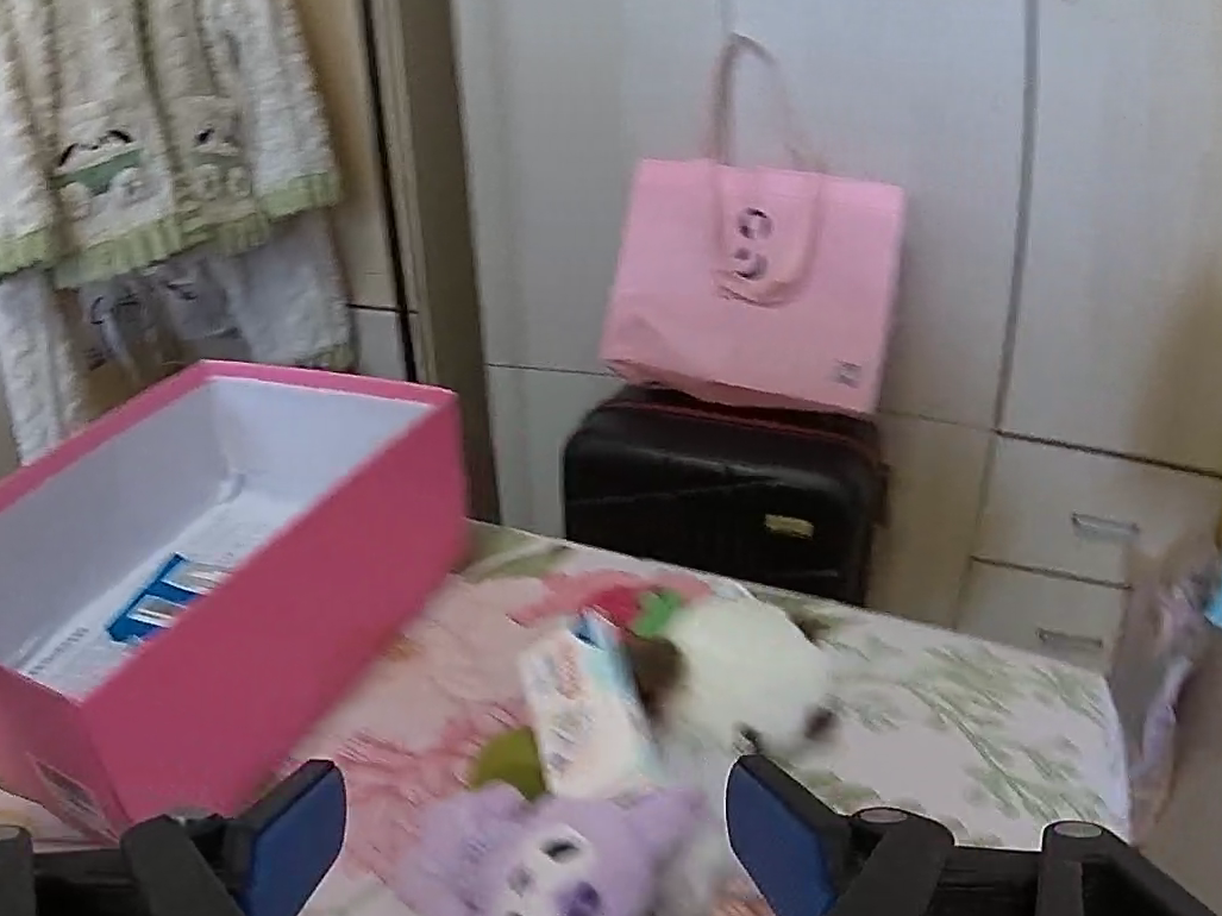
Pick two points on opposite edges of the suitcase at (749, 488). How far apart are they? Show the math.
Real span ≈ 36.4 cm
Endpoints: (564, 448), (883, 517)
Span in the image = √((883 − 564)² + (517 − 448)²) = 326 px
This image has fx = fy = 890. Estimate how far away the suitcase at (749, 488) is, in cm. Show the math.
Distance from the camera = focal length × real span / span in the image = 890 × 36.4 / 326 = 99.4 cm
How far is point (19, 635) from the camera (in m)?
0.46
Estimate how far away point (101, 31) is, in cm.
84.9
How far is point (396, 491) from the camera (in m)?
0.45
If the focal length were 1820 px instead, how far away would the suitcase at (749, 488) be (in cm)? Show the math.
Distance from the camera = focal length × real span / span in the image = 1820 × 36.4 / 326 = 203.2 cm
